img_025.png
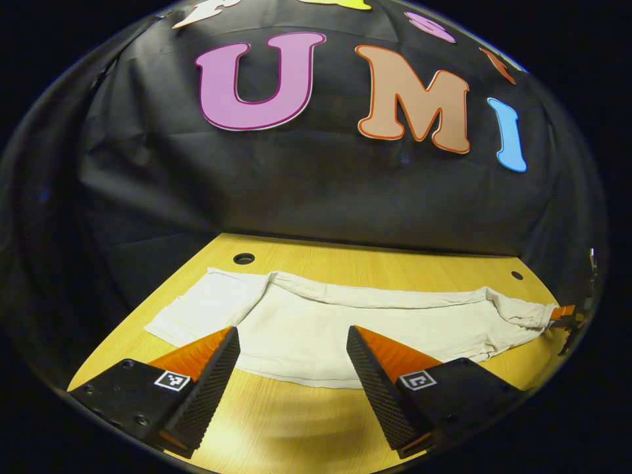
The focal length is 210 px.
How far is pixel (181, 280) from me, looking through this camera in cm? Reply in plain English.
The distance between the camera and pixel (181, 280) comes out to 35 cm.
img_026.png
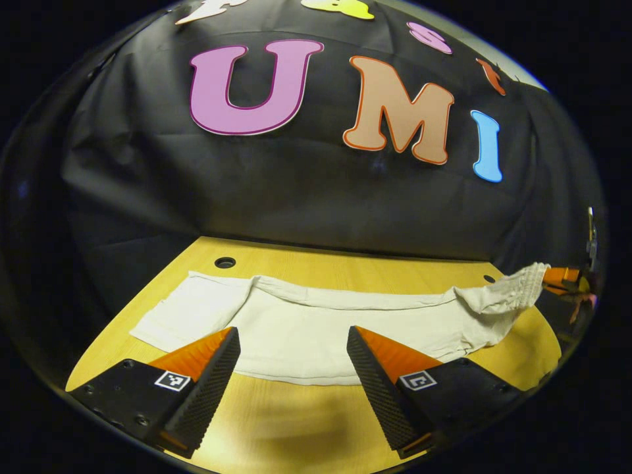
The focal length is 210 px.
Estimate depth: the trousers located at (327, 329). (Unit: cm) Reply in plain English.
Along the camera's viewing axis, the trousers located at (327, 329) are 28 cm out.
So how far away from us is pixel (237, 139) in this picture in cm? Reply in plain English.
Seen from the camera, pixel (237, 139) lies at a depth of 39 cm.
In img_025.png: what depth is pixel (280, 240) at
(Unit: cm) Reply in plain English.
The picture puts pixel (280, 240) at a depth of 54 cm.
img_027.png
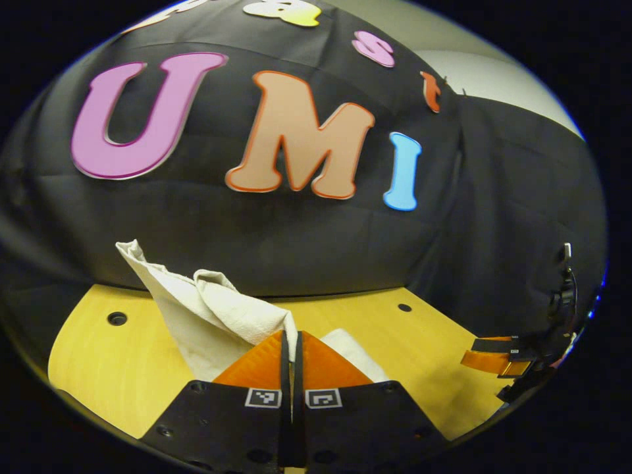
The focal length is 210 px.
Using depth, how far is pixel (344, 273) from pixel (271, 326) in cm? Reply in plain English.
Taking depth into account, pixel (344, 273) and pixel (271, 326) are 42 cm apart.
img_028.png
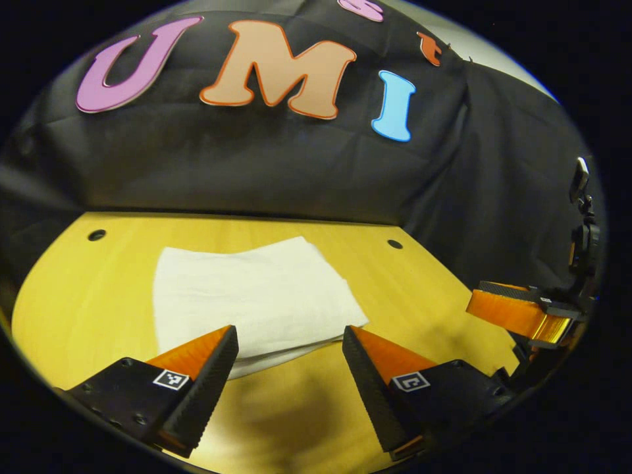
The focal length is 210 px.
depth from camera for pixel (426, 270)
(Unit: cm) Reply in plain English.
The depth at pixel (426, 270) is 48 cm.
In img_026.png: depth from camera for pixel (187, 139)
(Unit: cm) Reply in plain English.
From the lens, pixel (187, 139) is about 37 cm away.
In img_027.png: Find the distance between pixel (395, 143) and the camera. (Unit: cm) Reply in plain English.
In camera coordinates, pixel (395, 143) has a depth of 46 cm.
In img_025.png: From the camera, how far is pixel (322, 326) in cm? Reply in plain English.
The picture puts pixel (322, 326) at a depth of 28 cm.
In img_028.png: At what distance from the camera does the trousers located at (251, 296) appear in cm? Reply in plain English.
The trousers located at (251, 296) sit 27 cm from the camera.
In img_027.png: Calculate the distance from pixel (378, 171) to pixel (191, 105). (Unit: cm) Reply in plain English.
Pixel (378, 171) and pixel (191, 105) sit about 43 cm from each other.
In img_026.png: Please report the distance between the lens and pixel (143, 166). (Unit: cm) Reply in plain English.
In camera coordinates, pixel (143, 166) has a depth of 37 cm.
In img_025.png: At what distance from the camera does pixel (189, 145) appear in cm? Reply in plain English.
Relative to the camera, pixel (189, 145) sits at a depth of 40 cm.
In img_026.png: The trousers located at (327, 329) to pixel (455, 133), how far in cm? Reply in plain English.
A string stretched from the trousers located at (327, 329) to pixel (455, 133) would measure 57 cm.
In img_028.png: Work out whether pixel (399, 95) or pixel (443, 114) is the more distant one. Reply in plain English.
Of pixel (399, 95) and pixel (443, 114), the one sitting further away is pixel (443, 114).
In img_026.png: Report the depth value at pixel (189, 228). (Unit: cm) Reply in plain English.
In camera coordinates, pixel (189, 228) has a depth of 53 cm.
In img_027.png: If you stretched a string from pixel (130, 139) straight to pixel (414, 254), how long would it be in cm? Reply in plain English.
The distance separating pixel (130, 139) and pixel (414, 254) is roughly 82 cm.
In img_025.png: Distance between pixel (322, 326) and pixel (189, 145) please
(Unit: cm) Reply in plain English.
distance from pixel (322, 326) to pixel (189, 145) is roughly 53 cm
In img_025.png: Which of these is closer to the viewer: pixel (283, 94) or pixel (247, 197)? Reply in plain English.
Between pixel (247, 197) and pixel (283, 94), the nearer to the camera turns out to be pixel (283, 94).
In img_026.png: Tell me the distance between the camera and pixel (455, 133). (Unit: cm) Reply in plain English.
The camera is separated from pixel (455, 133) by 39 cm.
